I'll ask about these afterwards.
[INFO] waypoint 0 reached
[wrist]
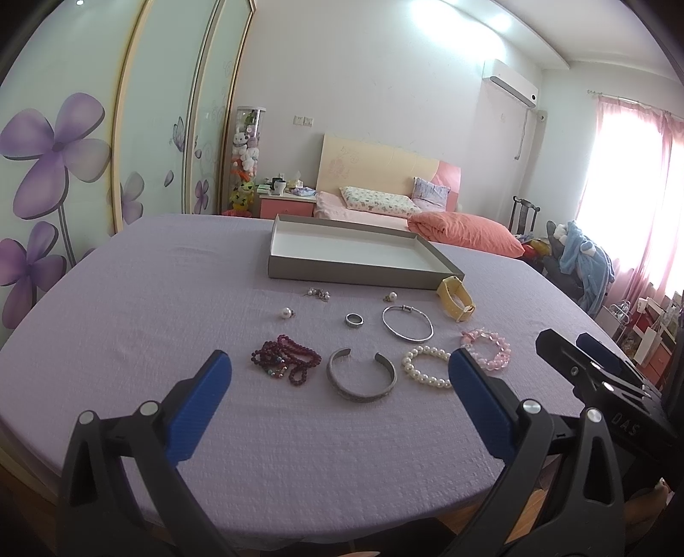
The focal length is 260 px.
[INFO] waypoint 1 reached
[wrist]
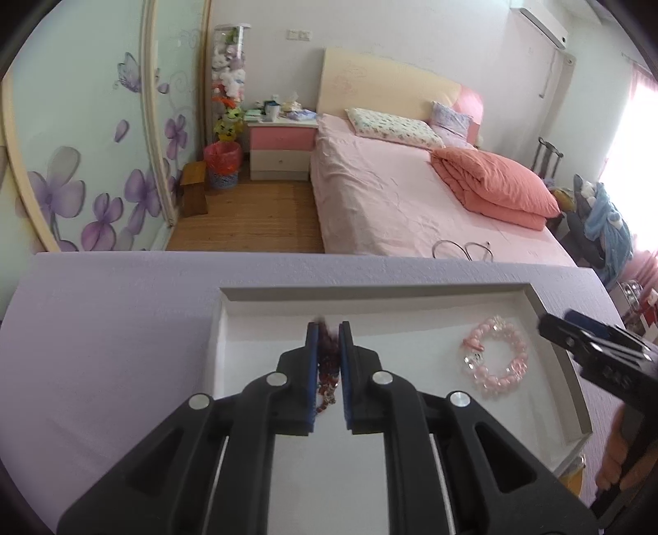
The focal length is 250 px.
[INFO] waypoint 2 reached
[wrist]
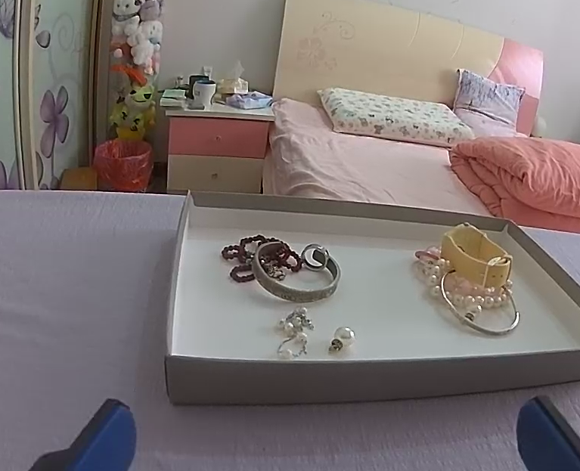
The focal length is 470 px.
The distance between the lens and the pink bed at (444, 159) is 179.9 cm.
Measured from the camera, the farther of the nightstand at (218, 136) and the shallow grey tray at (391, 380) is the nightstand.
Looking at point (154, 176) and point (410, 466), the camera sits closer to point (410, 466).
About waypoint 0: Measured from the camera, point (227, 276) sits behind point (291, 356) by 10.8 cm.
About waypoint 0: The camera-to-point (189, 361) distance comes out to 20.7 cm.
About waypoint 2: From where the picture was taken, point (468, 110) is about 220.6 cm away.
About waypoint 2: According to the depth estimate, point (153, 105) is 198.7 cm from the camera.
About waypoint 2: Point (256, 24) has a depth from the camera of 206.6 cm.
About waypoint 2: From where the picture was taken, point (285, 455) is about 21.3 cm away.
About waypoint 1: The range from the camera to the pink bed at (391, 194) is 99.0 cm.
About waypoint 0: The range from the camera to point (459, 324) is 34.8 cm.
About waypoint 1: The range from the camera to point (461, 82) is 152.2 cm.
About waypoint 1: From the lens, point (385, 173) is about 111.6 cm away.
